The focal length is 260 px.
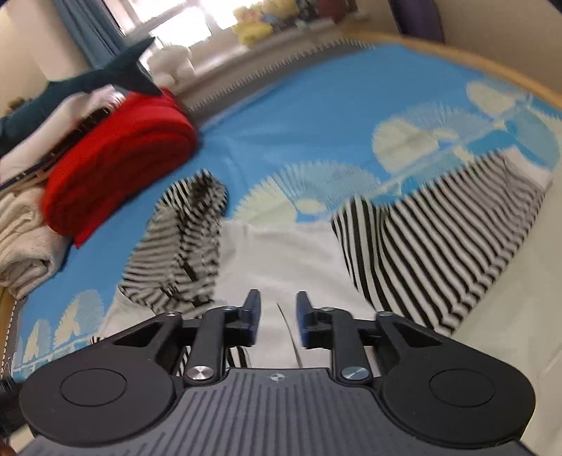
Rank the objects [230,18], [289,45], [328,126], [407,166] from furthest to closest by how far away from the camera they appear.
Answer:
[230,18]
[289,45]
[328,126]
[407,166]

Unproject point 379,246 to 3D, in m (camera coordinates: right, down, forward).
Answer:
(0.125, 0.012, 0.313)

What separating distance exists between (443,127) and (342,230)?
12.73 inches

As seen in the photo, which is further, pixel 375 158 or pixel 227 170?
pixel 227 170

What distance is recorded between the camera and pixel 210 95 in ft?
3.364

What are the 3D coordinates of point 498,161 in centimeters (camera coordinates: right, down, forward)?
(36.2, -12.4, 30.9)

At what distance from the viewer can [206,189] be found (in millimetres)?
514

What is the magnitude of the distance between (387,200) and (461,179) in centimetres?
13.1

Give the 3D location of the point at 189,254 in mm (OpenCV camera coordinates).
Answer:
(-160, 31, 451)

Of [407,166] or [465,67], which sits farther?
[465,67]

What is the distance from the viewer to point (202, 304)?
1.255 feet

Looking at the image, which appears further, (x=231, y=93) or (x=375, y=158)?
(x=231, y=93)

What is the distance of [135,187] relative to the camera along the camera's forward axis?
2.322 feet

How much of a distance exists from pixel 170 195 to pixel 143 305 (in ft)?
0.837

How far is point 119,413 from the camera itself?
0.038 m

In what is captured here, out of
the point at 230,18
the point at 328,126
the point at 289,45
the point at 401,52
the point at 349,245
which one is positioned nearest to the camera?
the point at 349,245

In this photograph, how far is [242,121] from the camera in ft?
2.399

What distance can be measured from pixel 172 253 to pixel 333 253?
0.299 metres

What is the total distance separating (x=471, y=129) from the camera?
14.80 inches

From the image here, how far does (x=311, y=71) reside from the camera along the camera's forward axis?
0.807 meters

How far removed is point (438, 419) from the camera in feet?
0.121

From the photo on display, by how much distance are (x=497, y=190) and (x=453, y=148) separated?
12.0cm

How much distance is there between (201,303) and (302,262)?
168mm
